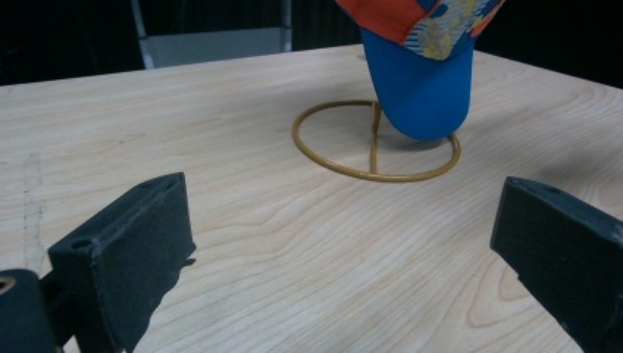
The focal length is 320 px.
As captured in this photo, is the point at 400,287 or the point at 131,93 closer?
the point at 400,287

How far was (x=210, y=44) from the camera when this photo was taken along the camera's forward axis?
1.67 m

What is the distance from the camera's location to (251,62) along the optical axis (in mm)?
497

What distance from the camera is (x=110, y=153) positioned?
26.5cm

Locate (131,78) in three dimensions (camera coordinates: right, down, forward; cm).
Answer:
(-23.5, -12.8, 41.3)

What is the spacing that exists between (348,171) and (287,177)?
4.9cm

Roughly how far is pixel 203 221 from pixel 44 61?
1.72 meters

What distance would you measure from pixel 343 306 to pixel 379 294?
2.1 centimetres

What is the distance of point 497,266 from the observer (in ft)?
0.61

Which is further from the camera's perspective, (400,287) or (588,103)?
(588,103)

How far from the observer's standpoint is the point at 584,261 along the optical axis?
0.06 meters

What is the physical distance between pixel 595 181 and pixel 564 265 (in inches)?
10.71

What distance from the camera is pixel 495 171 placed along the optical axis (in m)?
0.27

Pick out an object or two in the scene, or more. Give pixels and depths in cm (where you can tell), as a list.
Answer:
- brim (422, 88): 25.9 cm
- ring (376, 138)

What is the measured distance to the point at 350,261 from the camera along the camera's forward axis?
18.4 cm

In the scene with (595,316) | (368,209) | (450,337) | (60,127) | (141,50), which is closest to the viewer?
(595,316)

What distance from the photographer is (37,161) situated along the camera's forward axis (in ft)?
0.82

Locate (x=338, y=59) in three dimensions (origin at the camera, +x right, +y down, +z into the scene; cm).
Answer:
(4.6, -19.8, 53.8)
